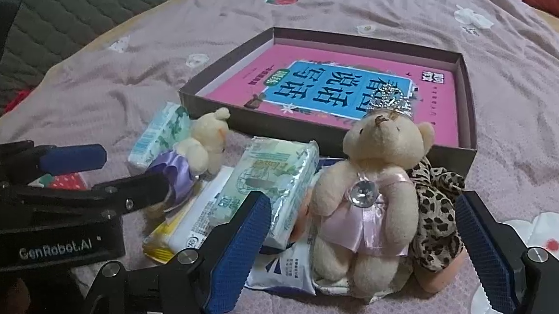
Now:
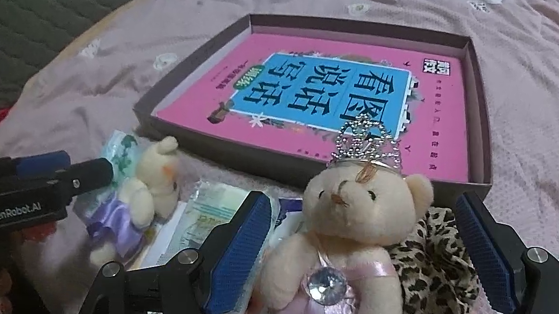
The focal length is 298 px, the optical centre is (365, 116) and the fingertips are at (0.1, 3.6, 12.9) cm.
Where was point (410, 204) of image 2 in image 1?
[421, 140]
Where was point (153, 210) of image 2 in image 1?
[208, 161]
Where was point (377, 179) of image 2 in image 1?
[400, 120]
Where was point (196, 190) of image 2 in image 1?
[251, 144]
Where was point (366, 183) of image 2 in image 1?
[393, 120]
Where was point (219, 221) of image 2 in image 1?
[275, 161]
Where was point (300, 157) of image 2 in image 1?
[330, 127]
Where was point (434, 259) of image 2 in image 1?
[437, 187]
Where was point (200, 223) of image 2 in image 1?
[256, 165]
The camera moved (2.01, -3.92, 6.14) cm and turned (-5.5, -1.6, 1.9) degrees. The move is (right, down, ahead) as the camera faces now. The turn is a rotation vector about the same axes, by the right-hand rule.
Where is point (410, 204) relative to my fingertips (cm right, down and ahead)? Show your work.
Match in image 1: (421, 140)
Lens distortion: small
With the camera's turn undone = (421, 140) rotated by (5.5, 1.6, -1.9) degrees = (430, 109)
Disparity in y = 109 - 204 = -95 px
Pixels from centre = 109 - 116 = -7 px
Depth = (focal length * move down - pixels from centre * move ahead) / disparity = (298 * (-3.92) - (-7) * 6.14) / (-95) = (-1168.16 - (-42.98)) / (-95) = -1125.18 / (-95) = 11.8 cm
Right of the camera: about 1.9 cm
Down from the camera: about 3.7 cm
From the fingertips = (right, down, depth) - fingertips = (1.9, 3.7, 11.8) - (0.1, 3.6, 12.9) = (1.8, 0.1, -1.1) cm
Would closing now pinch that exact spot? yes
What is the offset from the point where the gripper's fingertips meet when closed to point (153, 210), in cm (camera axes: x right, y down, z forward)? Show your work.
Match in image 1: (208, 161)
Lens distortion: too large to triangulate
Estimated depth: about 14.4 cm
Right of the camera: about -13.2 cm
Down from the camera: about 5.8 cm
From the fingertips = (right, down, depth) - fingertips = (-13.2, 5.8, 14.4) - (0.1, 3.6, 12.9) = (-13.3, 2.2, 1.5) cm
Would closing now pinch that exact spot? no
